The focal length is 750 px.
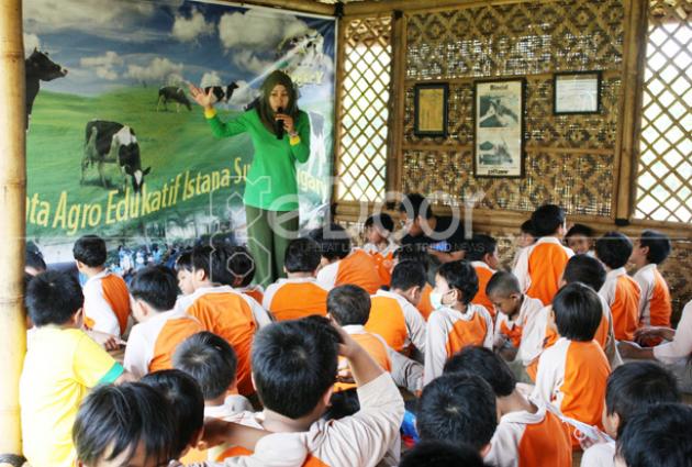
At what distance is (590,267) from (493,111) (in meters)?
2.62

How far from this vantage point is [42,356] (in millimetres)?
2049

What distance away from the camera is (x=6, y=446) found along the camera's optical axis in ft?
6.84

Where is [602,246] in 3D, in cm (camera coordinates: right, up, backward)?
(144, -7, -419)

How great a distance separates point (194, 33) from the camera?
18.9ft

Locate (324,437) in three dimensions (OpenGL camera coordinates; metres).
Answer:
(-0.04, -0.40, -1.48)

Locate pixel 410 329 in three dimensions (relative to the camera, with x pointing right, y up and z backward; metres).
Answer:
(0.29, -0.43, -3.40)

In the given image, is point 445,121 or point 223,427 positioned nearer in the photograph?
point 223,427

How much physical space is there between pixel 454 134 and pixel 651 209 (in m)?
1.66

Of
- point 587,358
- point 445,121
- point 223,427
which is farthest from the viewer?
point 445,121

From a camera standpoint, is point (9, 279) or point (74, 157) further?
point (74, 157)

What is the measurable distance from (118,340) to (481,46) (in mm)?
3958

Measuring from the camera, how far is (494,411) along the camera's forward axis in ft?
5.31

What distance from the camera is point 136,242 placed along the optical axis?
546 cm

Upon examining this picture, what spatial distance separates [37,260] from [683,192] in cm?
424

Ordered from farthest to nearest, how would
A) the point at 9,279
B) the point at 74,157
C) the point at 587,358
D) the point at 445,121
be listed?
1. the point at 445,121
2. the point at 74,157
3. the point at 587,358
4. the point at 9,279

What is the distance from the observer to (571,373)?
2.54 meters

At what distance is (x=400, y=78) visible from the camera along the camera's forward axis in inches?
254

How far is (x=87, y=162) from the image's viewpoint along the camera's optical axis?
5.16m

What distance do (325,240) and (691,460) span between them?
401cm

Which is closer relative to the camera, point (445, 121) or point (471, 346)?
point (471, 346)

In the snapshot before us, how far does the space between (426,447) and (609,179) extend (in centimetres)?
487

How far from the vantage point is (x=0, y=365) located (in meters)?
2.04
